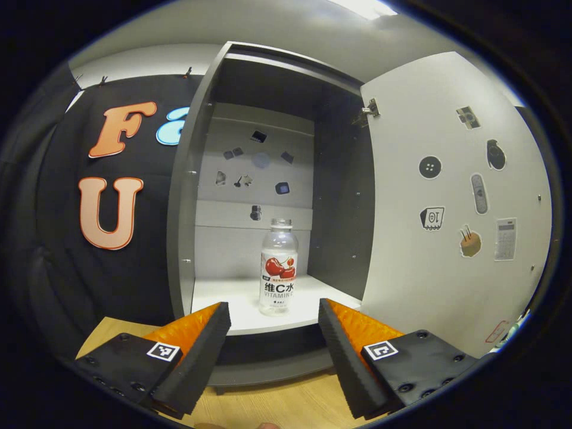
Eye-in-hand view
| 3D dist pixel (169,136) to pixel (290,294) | 31 cm. |
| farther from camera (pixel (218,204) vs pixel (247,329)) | Pixel (218,204). |
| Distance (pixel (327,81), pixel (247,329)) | 26 cm. |
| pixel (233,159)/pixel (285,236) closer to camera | Pixel (285,236). |
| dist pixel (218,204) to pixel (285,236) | 12 cm. |
